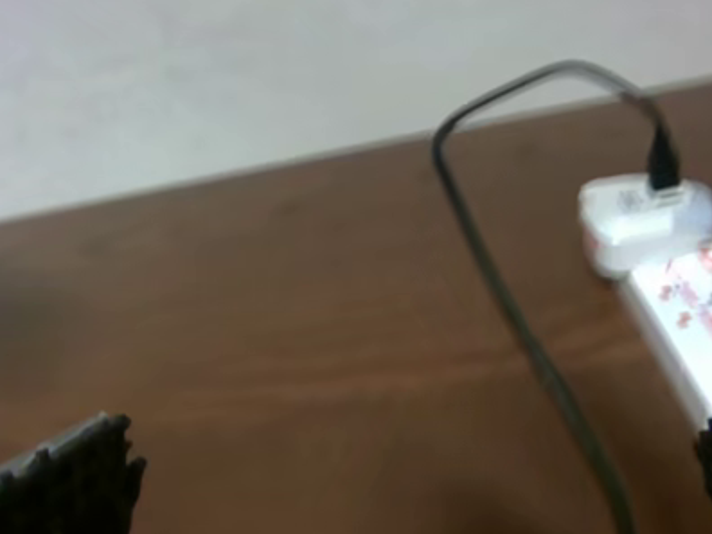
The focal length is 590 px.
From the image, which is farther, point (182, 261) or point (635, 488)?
point (182, 261)

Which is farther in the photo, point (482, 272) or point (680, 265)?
point (482, 272)

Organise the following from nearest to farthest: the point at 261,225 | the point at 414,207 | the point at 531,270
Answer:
the point at 531,270, the point at 414,207, the point at 261,225

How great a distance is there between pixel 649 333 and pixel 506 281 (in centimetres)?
10.2

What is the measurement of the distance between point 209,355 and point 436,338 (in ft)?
0.51

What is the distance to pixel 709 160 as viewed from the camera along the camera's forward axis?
1.433ft

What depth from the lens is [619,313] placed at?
33.0cm

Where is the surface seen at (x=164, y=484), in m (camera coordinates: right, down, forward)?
(-0.101, 0.116, 0.322)

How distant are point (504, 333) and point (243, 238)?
0.27 m

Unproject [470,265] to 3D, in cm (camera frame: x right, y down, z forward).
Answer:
(8.1, -0.1, 40.6)

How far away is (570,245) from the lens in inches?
15.53

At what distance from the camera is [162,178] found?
25.70 inches

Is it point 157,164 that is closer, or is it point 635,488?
point 635,488

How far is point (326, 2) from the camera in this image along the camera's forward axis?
0.54 m

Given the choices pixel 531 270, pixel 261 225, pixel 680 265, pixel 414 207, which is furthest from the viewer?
pixel 261 225

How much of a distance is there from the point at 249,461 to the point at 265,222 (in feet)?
0.87

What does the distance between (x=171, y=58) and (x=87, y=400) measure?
340 millimetres

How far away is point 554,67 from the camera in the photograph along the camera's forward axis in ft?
1.84

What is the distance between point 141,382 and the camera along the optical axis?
0.40m

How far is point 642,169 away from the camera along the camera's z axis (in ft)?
1.47

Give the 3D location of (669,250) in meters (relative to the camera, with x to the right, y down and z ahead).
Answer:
(0.176, -0.009, 0.313)

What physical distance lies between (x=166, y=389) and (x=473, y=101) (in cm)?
39.8

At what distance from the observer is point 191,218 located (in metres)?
0.58
